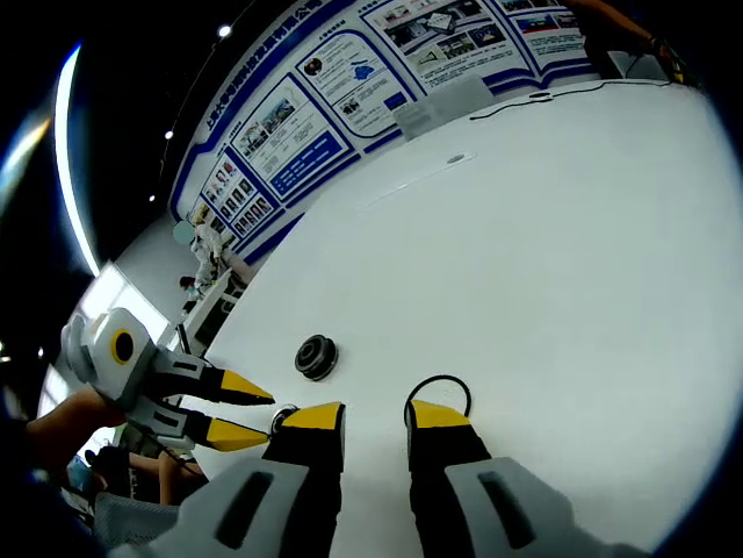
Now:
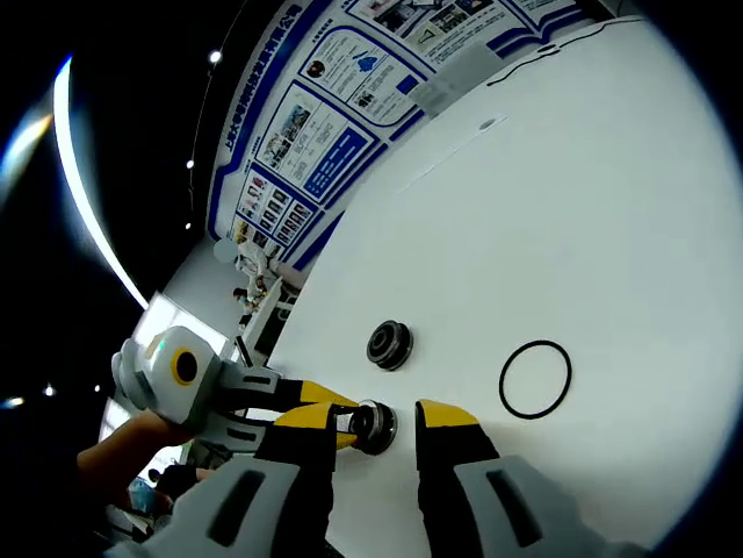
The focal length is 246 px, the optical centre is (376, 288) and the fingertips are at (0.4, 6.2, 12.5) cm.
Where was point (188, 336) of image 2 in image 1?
[128, 318]
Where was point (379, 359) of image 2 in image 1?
[304, 369]
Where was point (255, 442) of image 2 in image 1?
[178, 427]
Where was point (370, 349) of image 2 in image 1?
[298, 358]
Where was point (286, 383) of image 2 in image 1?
[210, 370]
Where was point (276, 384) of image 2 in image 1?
[202, 371]
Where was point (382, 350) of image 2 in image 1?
[308, 361]
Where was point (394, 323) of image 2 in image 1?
[322, 338]
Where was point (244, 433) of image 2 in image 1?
[168, 418]
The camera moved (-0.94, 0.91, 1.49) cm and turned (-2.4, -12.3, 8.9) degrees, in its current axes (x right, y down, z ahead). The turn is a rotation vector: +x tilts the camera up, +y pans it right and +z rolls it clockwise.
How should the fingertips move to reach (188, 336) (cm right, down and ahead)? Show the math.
In image 1: (128, 318)
Lens distortion: too large to triangulate
Estimated depth ≈ 14.0 cm
Right of the camera ≈ -13.8 cm
Down from the camera ≈ 3.6 cm
Offset = (right, down, depth) − fingertips = (-13.8, 3.6, 14.0) − (0.4, 6.2, 12.5) = (-14.2, -2.6, 1.5) cm
Would the fingertips close on that exact spot? no
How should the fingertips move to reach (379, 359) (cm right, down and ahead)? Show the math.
In image 1: (304, 369)
Lens distortion: small
Without the rotation = (304, 369) rotated by (2.4, 12.3, -8.9) degrees = (371, 361)
Shift in x = 371 − 379 = -8 px, too small to triangulate
Estimated depth ≈ 19.9 cm
Right of the camera ≈ 0.2 cm
Down from the camera ≈ 6.0 cm
Offset = (right, down, depth) − fingertips = (0.2, 6.0, 19.9) − (0.4, 6.2, 12.5) = (-0.2, -0.2, 7.4) cm
Would the fingertips close on that exact spot? no
